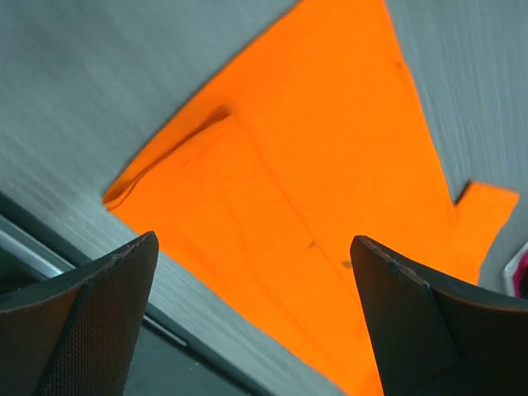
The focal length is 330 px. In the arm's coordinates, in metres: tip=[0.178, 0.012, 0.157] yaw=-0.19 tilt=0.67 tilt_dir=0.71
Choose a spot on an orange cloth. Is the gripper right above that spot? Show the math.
Orange cloth: pixel (301, 152)
Spot straight below the gripper: (181, 164)
Error right in the image ~ 0.118 m
Error up in the image ~ -0.001 m
Image right, in the arm's axes = (cos(yaw), sin(yaw)) = (cos(-0.19), sin(-0.19)) = (0.982, -0.189)
Image up, in the arm's axes = (-sin(yaw), cos(yaw)) = (0.189, 0.982)
Move = error right * image right + error up * image up = 0.118 * (0.982, -0.189) + (-0.001) * (0.189, 0.982) = (0.116, -0.023) m
Target = tip + move = (0.178, 0.012) + (0.116, -0.023) = (0.294, -0.011) m
Distance to move = sqrt(0.116**2 + (-0.023)**2) = 0.118 m
Lined up (within 0.02 m)? 0.118 >= 0.02, so no
